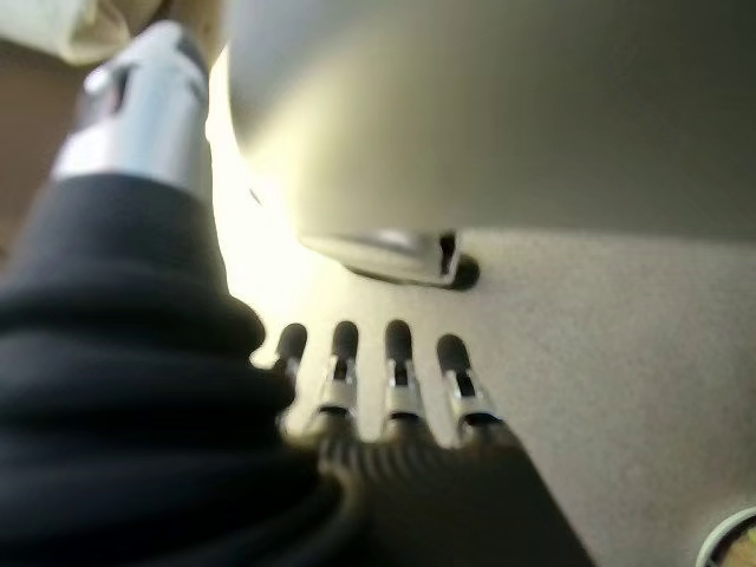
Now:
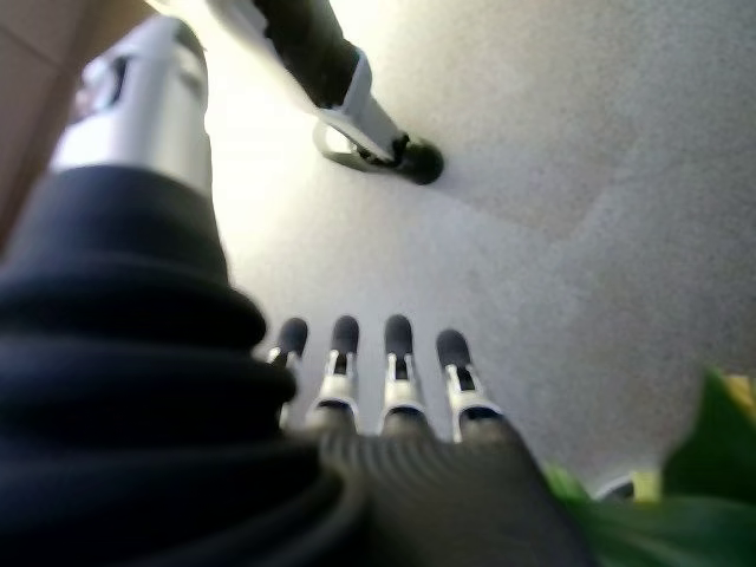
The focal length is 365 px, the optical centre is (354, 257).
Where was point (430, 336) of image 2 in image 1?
hidden
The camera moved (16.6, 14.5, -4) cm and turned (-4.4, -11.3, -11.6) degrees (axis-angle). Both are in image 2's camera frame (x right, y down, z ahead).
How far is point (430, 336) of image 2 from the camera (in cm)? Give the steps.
Match in image 1: hidden, so can't triangulate
Estimated depth ~ 50.2 cm
